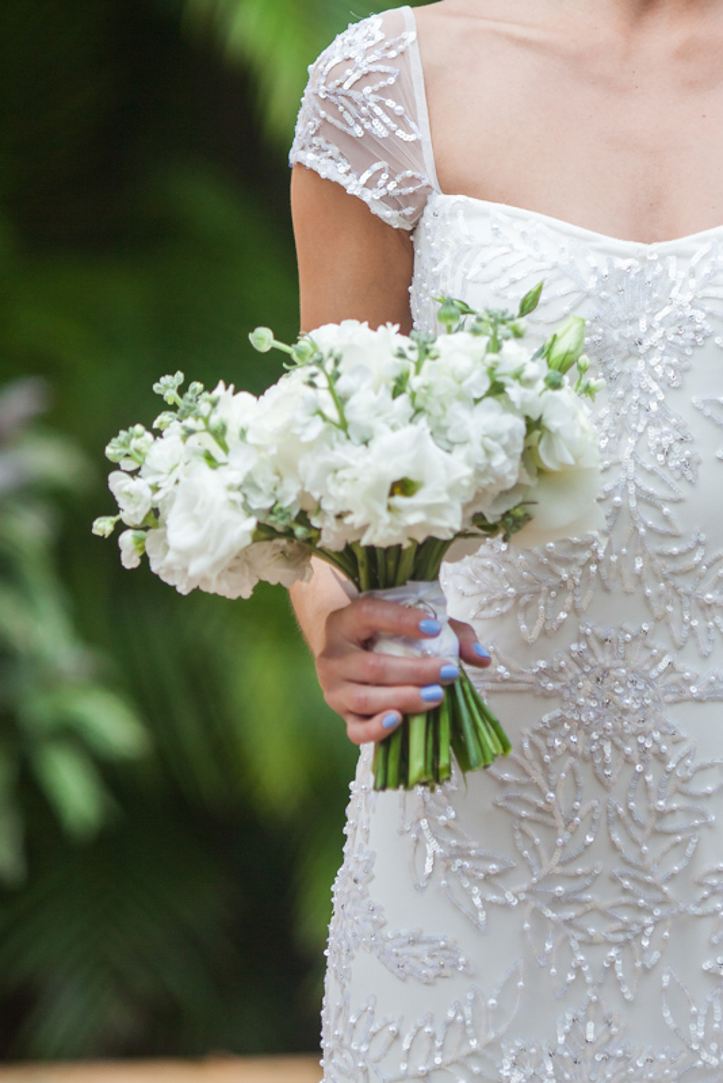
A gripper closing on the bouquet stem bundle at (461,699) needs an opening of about 0.065 m.
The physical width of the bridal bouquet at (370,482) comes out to 0.268 m.
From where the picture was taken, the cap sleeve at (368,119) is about 1.255 m away.
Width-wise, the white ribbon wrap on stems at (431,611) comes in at 0.047 m.
